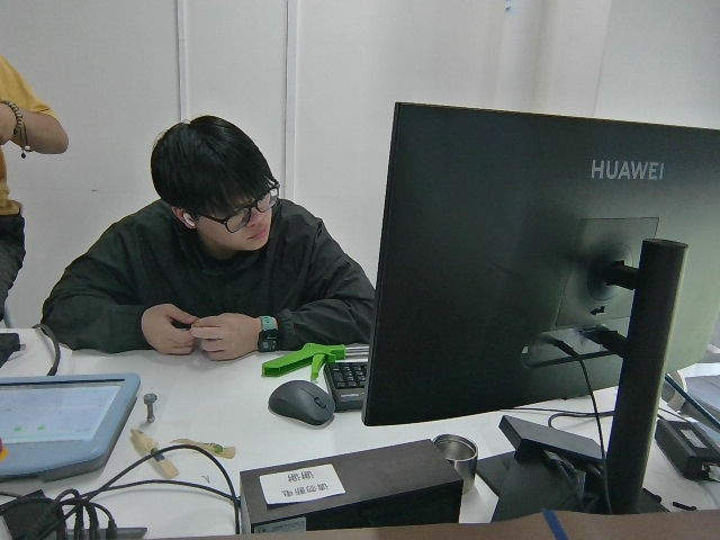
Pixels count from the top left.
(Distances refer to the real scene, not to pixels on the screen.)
A straight line from pixel (645, 52) to pixel (686, 179) would be 1299 millimetres long.
Relative to the camera, pixel (114, 46) sits at a depth of 2012 millimetres.
Of pixel (330, 432) and pixel (379, 285), the one with the larger depth is pixel (330, 432).
